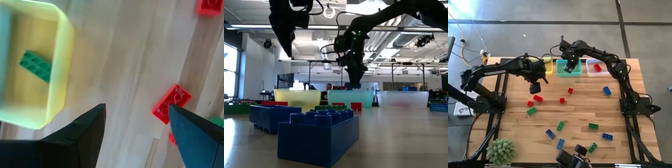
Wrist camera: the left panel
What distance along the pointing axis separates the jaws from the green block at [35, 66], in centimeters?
16.4

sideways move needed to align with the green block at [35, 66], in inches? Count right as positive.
-6.7

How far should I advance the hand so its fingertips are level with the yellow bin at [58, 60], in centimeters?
12.7

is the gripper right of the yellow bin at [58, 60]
Yep

